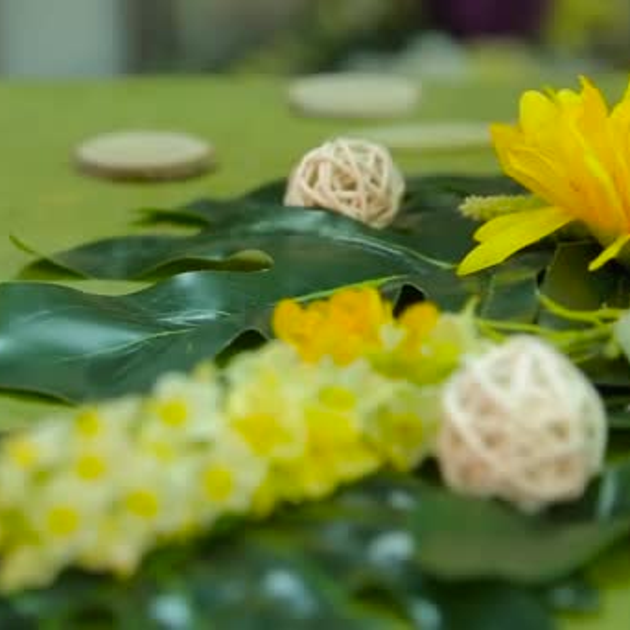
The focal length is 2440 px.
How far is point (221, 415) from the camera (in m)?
0.442
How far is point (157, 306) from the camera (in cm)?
54.8
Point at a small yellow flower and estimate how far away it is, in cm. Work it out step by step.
Location: (334, 325)
Endpoints: (275, 332), (391, 319)
Size in pixels = sqrt((391 - 275)**2 + (332 - 319)**2) = 117 px
Physical size ~ 2.3 cm
Distance from the camera = focal length * physical size / size in pixels = 2440 * 2.3 / 117 = 48.0 cm
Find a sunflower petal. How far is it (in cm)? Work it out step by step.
Location: (511, 236)
Endpoints: (459, 264), (562, 210)
Size in pixels = sqrt((562 - 459)**2 + (264 - 210)**2) = 116 px
Physical size ~ 2.6 cm
Distance from the camera = focal length * physical size / size in pixels = 2440 * 2.6 / 116 = 54.7 cm
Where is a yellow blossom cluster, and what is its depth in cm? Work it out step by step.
Location: (376, 334)
Endpoints: (273, 319), (476, 349)
Size in pixels = sqrt((476 - 273)**2 + (349 - 319)**2) = 205 px
Physical size ~ 4.0 cm
Distance from the camera = focal length * physical size / size in pixels = 2440 * 4.0 / 205 = 47.6 cm
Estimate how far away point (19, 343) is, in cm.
52.7
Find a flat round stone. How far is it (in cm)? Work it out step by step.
Location: (428, 135)
Endpoints: (345, 135), (489, 135)
Size in pixels = 489 - 345 = 144 px
Physical size ~ 4.2 cm
Distance from the camera = focal length * physical size / size in pixels = 2440 * 4.2 / 144 = 71.2 cm
